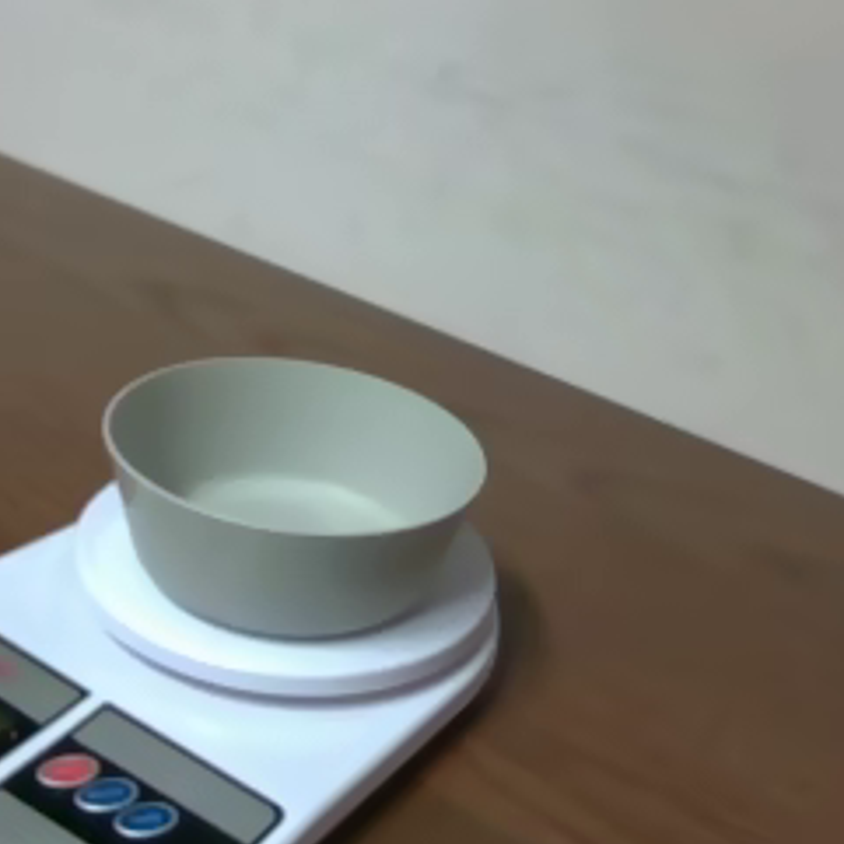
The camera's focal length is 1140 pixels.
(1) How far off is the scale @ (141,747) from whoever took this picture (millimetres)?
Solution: 321 mm
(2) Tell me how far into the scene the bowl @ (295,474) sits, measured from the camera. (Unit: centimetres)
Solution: 41.5 cm
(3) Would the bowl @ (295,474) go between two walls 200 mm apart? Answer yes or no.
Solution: yes
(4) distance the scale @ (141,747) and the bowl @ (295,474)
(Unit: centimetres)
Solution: 12.8 cm
